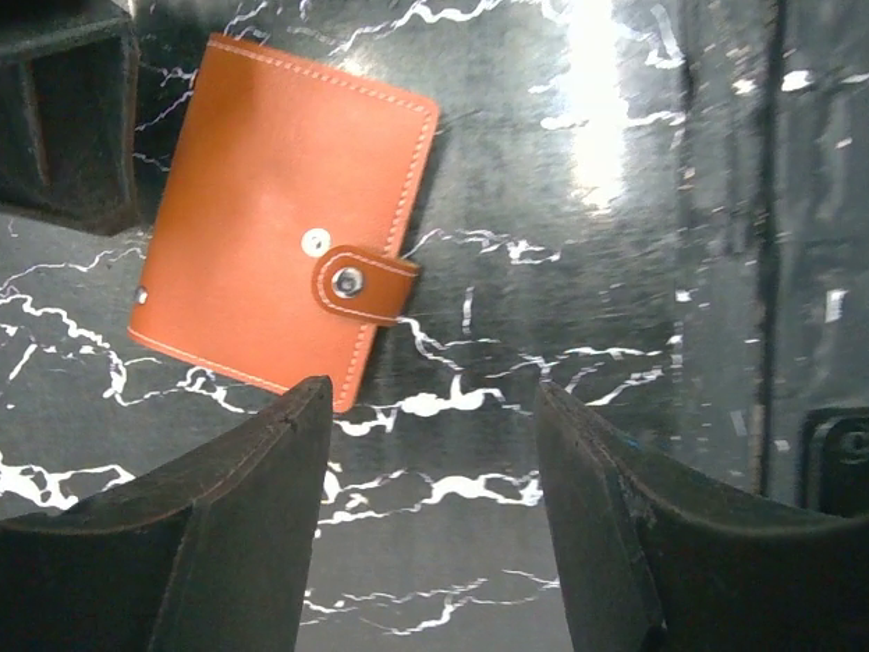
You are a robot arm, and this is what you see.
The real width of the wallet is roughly 9 cm.
